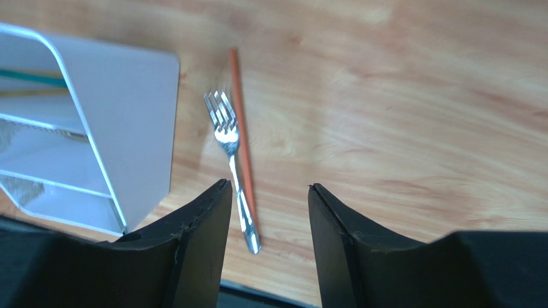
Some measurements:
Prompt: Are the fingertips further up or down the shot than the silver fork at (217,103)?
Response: The fingertips are further down in the shot.

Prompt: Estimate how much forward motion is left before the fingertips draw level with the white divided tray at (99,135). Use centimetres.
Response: Something like 2.5 cm.

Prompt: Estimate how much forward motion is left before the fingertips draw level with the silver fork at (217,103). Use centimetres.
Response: Something like 11.3 cm.

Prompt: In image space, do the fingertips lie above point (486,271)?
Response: Yep.

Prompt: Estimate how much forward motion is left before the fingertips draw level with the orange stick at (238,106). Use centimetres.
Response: Something like 11.0 cm.

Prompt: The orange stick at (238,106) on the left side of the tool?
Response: Yep.

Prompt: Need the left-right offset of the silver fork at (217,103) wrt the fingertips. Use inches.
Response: Estimate: 1.9 in left.

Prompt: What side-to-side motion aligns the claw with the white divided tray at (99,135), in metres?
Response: 0.096 m left.

